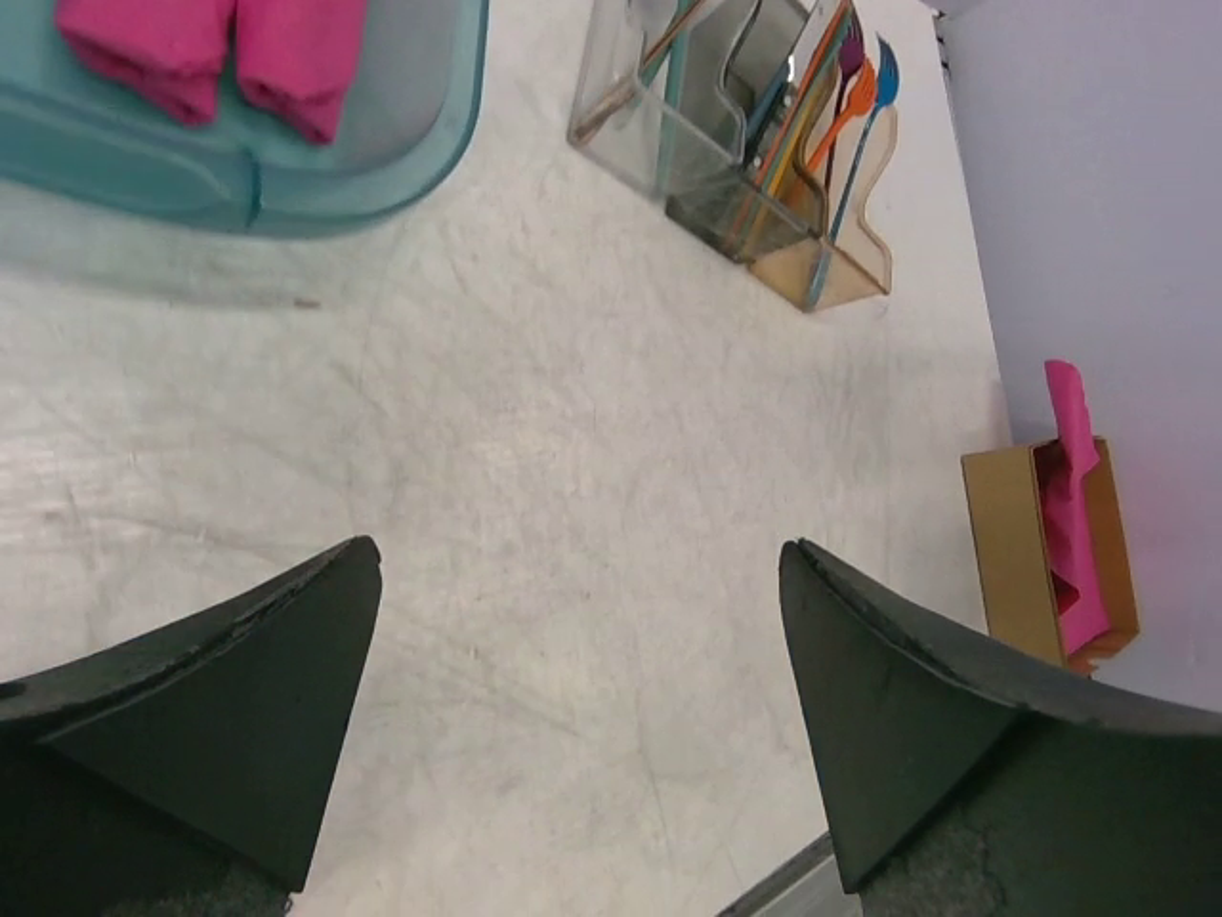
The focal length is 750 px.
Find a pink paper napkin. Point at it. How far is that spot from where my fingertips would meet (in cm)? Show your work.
Where the fingertips would meet: at (581, 553), depth ≈ 14.9 cm
Pink paper napkin: at (298, 46), depth ≈ 28.6 cm
Forward = object depth - fingertip depth = 28.6 - 14.9 = 13.7 cm
Right of the fingertips ≈ -11.4 cm
Down from the fingertips ≈ -17.9 cm
Straight-line distance = sqrt(forward^2 + right^2 + down^2) = sqrt(13.7^2 + (-11.4)^2 + (-17.9)^2) = 25.3 cm
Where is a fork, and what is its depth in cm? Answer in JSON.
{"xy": [888, 67], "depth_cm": 54.3}
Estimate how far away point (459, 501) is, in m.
0.351
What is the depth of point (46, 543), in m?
0.248
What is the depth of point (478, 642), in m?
0.348
